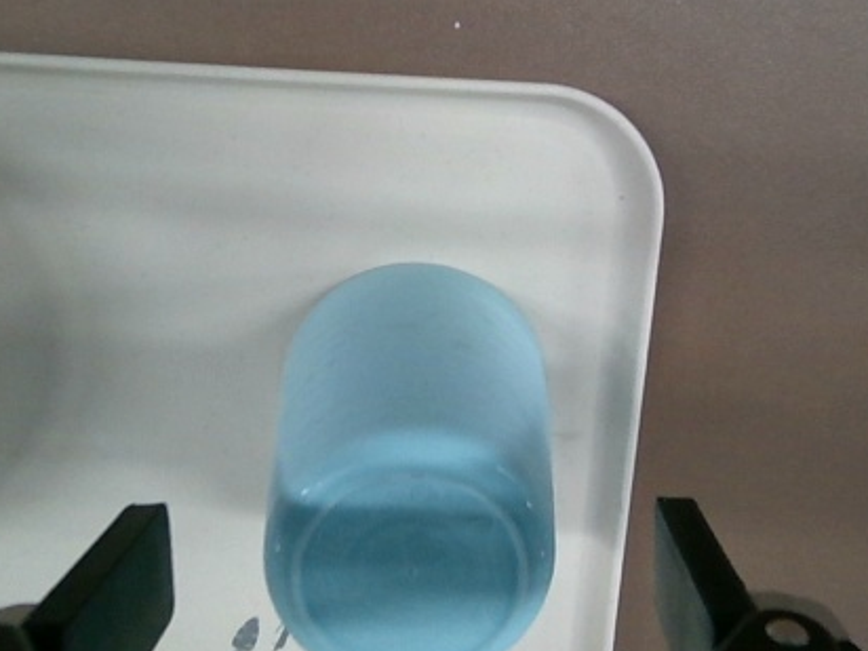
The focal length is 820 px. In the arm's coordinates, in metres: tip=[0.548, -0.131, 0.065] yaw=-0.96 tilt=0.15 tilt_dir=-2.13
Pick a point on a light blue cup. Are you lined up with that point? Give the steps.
Light blue cup: pixel (411, 513)
Where the gripper would land: (416, 515)
Gap right in the image ≈ 0.000 m
Gap up in the image ≈ 0.014 m
Image right, in the arm's axes = (cos(yaw), sin(yaw)) = (cos(-0.96), sin(-0.96)) = (0.574, -0.819)
Image up, in the arm's axes = (-sin(yaw), cos(yaw)) = (0.819, 0.574)
Move = gap right · image right + gap up · image up = 0.000 · (0.574, -0.819) + 0.014 · (0.819, 0.574) = (0.011, 0.008) m
Target = tip + move = (0.548, -0.131) + (0.011, 0.008) = (0.559, -0.123) m
Length of the move = √(0.011² + 0.008²) = 0.014 m
Lined up (within 0.02 m)? 0.014 < 0.02, so yes
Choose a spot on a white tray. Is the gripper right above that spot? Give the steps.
White tray: pixel (127, 228)
Where the gripper would land: (416, 515)
Gap right in the image ≈ -0.076 m
Gap up in the image ≈ 0.045 m
Image right, in the arm's axes = (cos(yaw), sin(yaw)) = (cos(-0.96), sin(-0.96)) = (0.574, -0.819)
Image up, in the arm's axes = (-sin(yaw), cos(yaw)) = (0.819, 0.574)
Move = gap right · image right + gap up · image up = -0.076 · (0.574, -0.819) + 0.045 · (0.819, 0.574) = (-0.007, 0.088) m
Target = tip + move = (0.548, -0.131) + (-0.007, 0.088) = (0.541, -0.043) m
Length of the move = √((-0.007)² + 0.088²) = 0.088 m
Lined up (within 0.02 m)? 0.088 ≥ 0.02, so no
